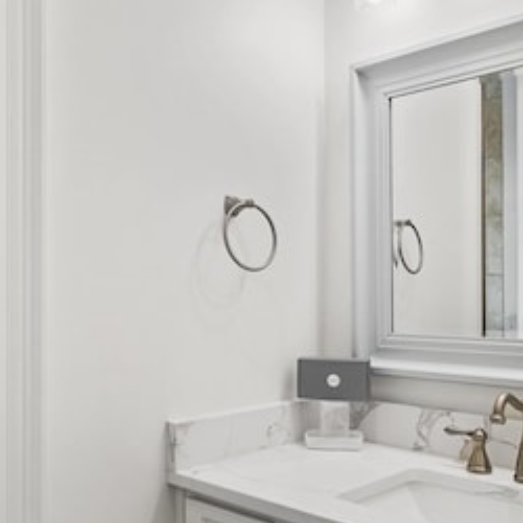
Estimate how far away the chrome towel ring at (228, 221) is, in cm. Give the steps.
Opposite edges: (249, 198), (249, 273)
Physical span ≈ 17.4 cm
Apparent span = 273 − 198 = 75 px
Focal length ≈ 650 px
Depth = focal length × physical span ÷ apparent span = 650 × 17.4 ÷ 75 = 150.8 cm
